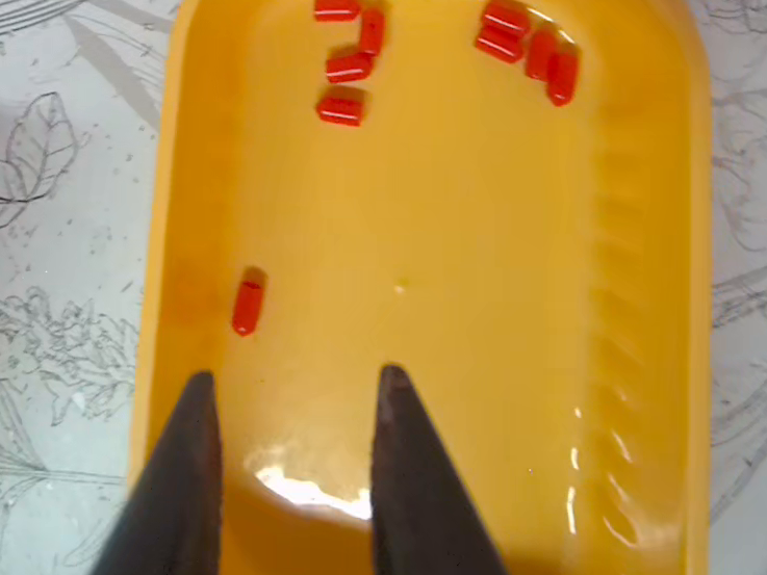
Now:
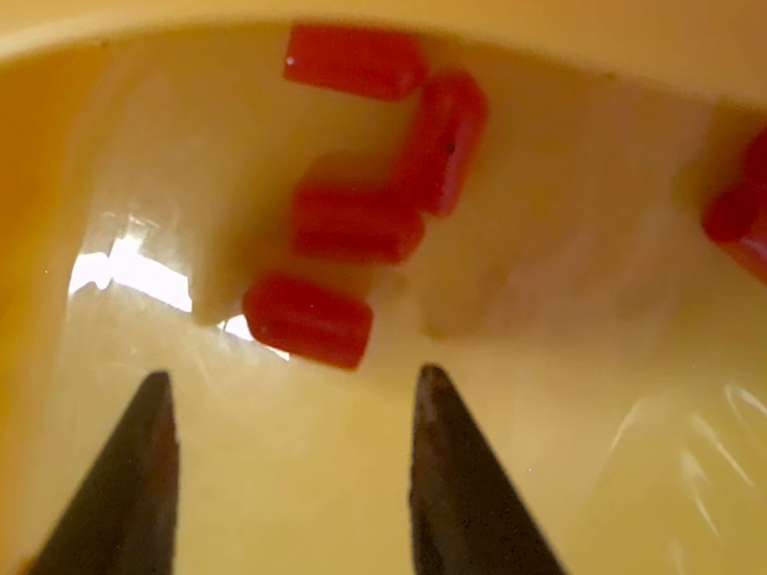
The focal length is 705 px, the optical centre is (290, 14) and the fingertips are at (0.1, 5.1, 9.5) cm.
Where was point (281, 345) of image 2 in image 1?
[332, 122]
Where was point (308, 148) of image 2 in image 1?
[326, 47]
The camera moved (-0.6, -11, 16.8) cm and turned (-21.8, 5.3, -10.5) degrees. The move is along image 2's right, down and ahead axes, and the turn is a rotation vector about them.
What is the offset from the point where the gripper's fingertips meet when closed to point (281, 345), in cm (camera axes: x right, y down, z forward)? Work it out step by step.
Match in image 1: (332, 122)
Lens distortion: small
Without the rotation = (332, 122) rotated by (21.8, -5.3, 10.5) degrees = (271, -149)
Disparity in y = -149 - 345 = -494 px
Pixels from centre = -149 - 14 = -163 px
Depth = (focal length * move down - pixels from centre * move ahead) / disparity = (705 * (-11) - (-163) * 16.8) / (-494) = (-7755 - (-2738.4)) / (-494) = -5016.6 / (-494) = 10.2 cm
Right of the camera: about -0.1 cm
Down from the camera: about 4.5 cm
From the fingertips = (right, down, depth) - fingertips = (-0.1, 4.5, 10.2) - (0.1, 5.1, 9.5) = (-0.2, -0.6, 0.7) cm
If I closed now, would that point be between the fingertips? maybe
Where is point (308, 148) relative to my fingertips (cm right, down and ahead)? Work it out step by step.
Match in image 1: (326, 47)
Lens distortion: small
Without the rotation = (326, 47) rotated by (21.8, -5.3, 10.5) degrees = (279, -229)
Disparity in y = -229 - 148 = -377 px
Pixels from centre = -229 - 14 = -243 px
Depth = (focal length * move down - pixels from centre * move ahead) / disparity = (705 * (-11) - (-243) * 16.8) / (-377) = (-7755 - (-4082.4)) / (-377) = -3672.6 / (-377) = 9.7 cm
Right of the camera: about 0.3 cm
Down from the camera: about 1.7 cm
From the fingertips = (right, down, depth) - fingertips = (0.3, 1.7, 9.7) - (0.1, 5.1, 9.5) = (0.2, -3.4, 0.2) cm
If I closed now, would that point be between the fingertips? no
